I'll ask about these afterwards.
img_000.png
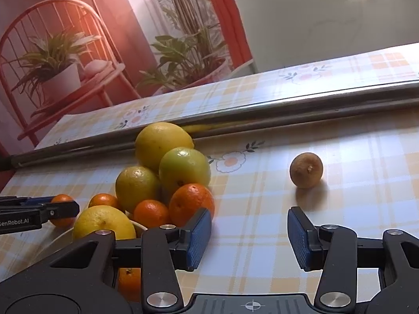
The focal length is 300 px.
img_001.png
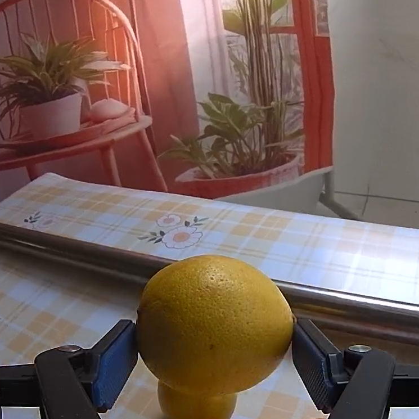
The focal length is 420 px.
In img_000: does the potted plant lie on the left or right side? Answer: Left
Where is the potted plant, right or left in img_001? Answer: Left
